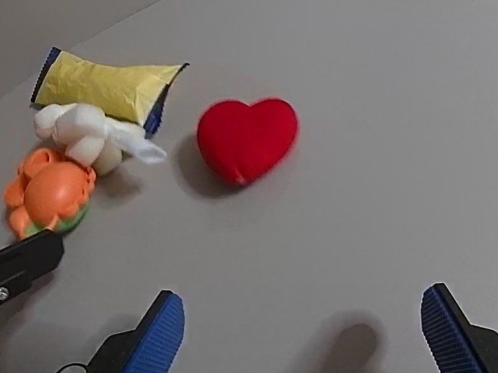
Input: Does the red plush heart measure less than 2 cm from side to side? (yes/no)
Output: no
